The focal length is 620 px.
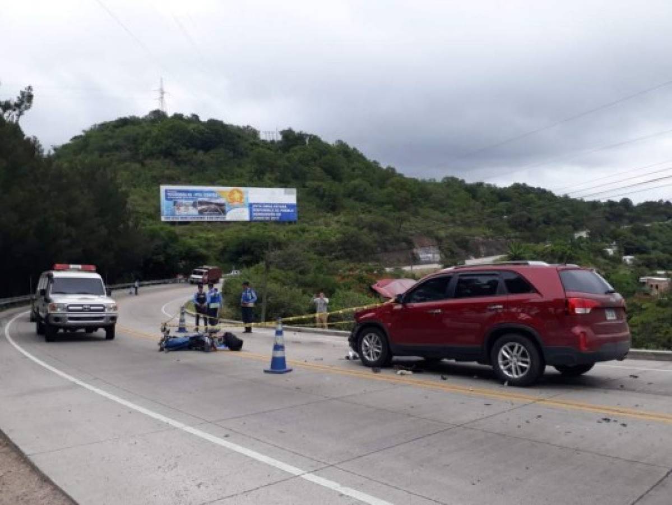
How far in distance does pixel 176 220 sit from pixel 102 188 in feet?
62.1

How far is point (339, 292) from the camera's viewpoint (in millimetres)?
37688

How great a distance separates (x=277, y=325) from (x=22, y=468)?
5807 millimetres

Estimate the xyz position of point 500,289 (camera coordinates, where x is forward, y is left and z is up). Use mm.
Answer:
(10055, -2652, -591)

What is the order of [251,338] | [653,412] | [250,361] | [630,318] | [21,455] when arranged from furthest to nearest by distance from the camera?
[630,318], [251,338], [250,361], [653,412], [21,455]

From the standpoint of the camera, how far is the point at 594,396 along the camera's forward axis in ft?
29.3

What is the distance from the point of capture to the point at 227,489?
541 cm

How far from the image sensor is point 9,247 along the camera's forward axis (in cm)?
3375

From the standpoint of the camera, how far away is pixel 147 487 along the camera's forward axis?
217 inches

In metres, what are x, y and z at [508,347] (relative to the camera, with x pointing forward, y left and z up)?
(9.75, -2.69, -1.48)

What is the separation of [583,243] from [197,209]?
4515 cm

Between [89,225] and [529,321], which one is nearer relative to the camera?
[529,321]

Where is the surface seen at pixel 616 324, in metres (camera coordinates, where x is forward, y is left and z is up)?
(9.51, -4.26, -1.10)

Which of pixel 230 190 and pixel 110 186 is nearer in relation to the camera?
pixel 110 186

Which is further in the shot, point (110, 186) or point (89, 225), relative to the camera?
point (110, 186)

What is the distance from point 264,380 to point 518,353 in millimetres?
4258

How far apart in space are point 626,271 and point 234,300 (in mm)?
42711

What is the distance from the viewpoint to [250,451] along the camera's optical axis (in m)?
6.48

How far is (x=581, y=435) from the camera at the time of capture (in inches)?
271

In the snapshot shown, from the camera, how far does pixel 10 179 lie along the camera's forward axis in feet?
108

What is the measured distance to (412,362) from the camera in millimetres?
12188

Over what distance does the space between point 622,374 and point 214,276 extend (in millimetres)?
52070

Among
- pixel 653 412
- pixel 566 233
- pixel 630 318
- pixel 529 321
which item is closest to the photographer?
pixel 653 412
